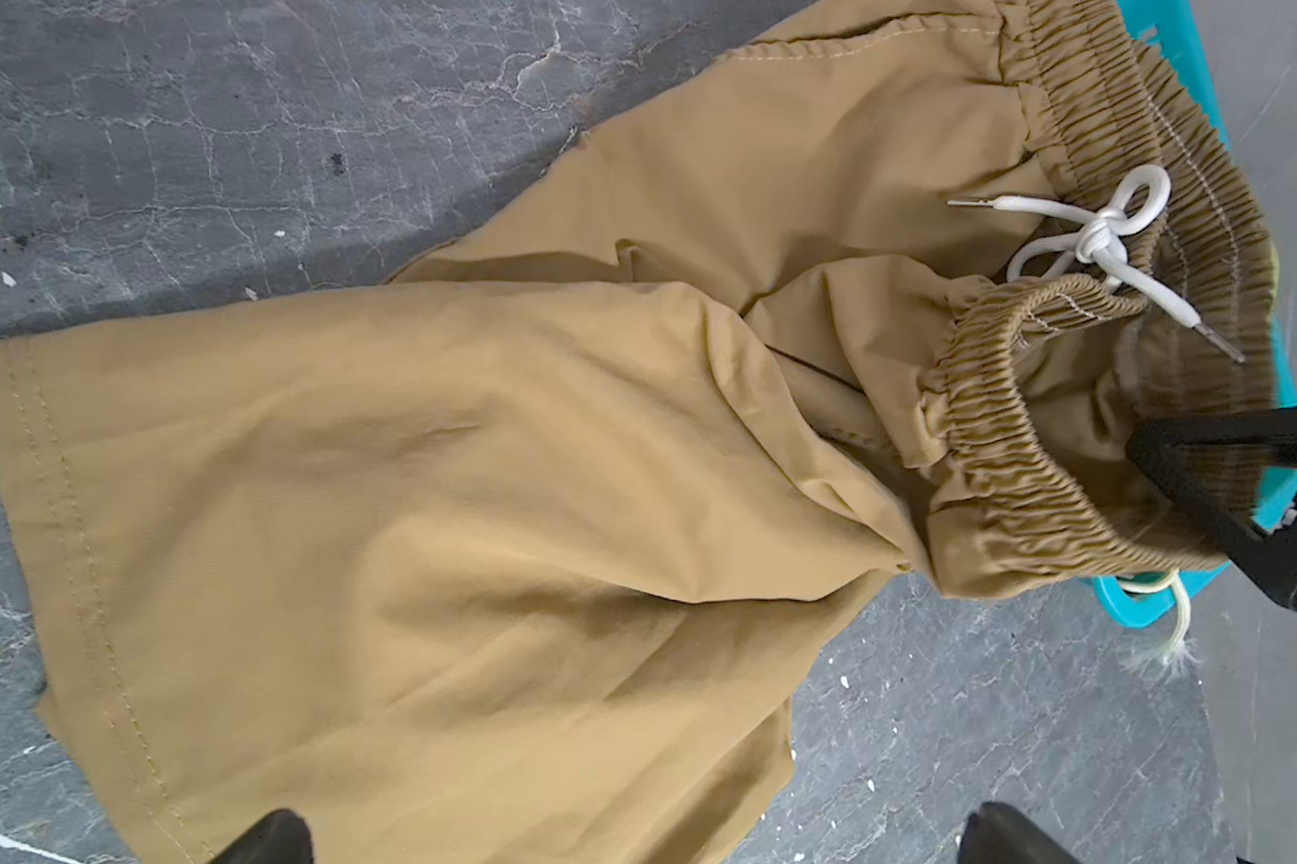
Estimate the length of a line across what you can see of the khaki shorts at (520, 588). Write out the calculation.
True size ≈ 47.4 cm
Edge pixels: (97, 798), (1264, 219)
Apparent size = √((1264 − 97)² + (798 − 219)²) = 1303 px
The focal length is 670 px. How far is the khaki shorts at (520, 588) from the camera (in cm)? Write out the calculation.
Distance = focal length × true size ÷ apparent size = 670 × 47.4 ÷ 1303 = 24.4 cm
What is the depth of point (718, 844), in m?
0.31
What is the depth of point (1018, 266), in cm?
28.5
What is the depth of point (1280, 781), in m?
0.56
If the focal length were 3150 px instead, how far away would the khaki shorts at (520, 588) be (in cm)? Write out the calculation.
Distance = focal length × true size ÷ apparent size = 3150 × 47.4 ÷ 1303 = 114.6 cm
